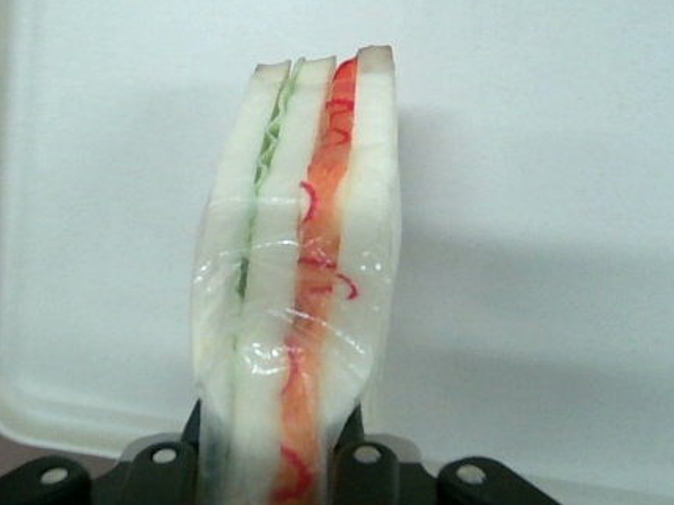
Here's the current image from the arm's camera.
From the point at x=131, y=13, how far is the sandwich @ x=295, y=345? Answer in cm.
19.6 centimetres.
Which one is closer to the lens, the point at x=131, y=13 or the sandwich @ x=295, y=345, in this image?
The sandwich @ x=295, y=345.
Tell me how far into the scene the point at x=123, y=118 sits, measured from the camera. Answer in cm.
27.3 centimetres.
